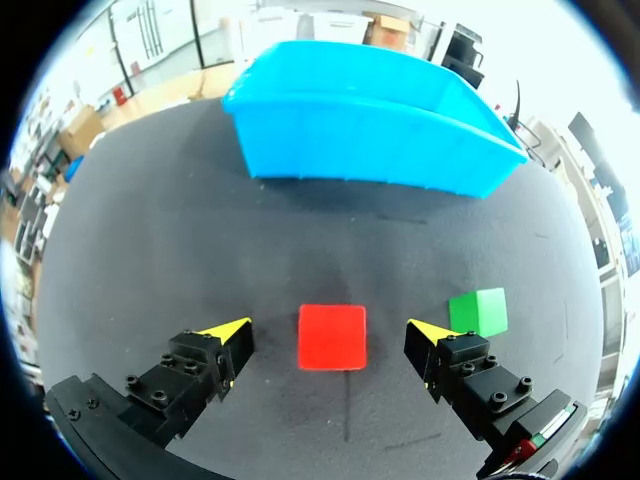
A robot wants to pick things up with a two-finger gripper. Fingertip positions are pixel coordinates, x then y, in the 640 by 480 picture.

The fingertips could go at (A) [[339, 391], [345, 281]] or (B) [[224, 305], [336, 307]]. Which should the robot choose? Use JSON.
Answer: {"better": "A", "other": "finger_hits_object"}

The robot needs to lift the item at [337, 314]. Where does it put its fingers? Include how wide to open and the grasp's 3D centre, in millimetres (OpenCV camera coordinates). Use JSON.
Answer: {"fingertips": [[278, 335], [374, 335]], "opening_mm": 52, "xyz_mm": [-1, 49, 105]}

